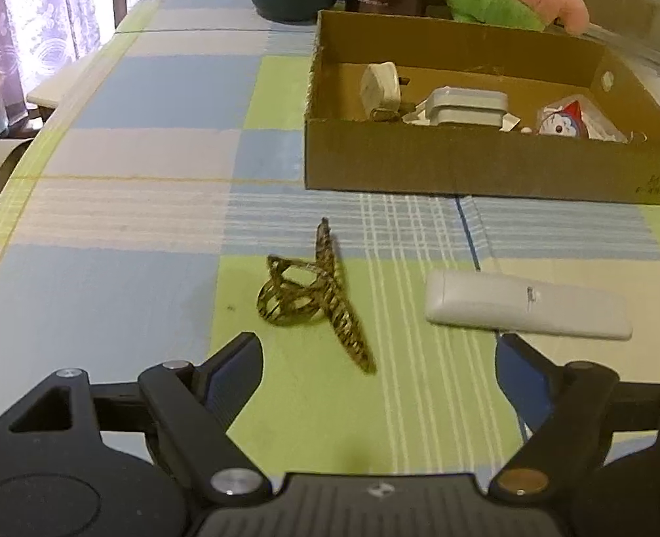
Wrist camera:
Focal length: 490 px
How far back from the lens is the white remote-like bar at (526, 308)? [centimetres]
Approximately 28.9 centimetres.
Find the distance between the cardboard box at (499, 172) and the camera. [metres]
Approximately 0.353 metres.
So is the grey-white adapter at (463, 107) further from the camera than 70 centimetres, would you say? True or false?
False.
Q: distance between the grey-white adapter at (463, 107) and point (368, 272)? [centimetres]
Approximately 15.9 centimetres.
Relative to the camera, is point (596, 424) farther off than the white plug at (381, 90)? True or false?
False.
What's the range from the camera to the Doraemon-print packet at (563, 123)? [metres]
Approximately 0.342 metres.
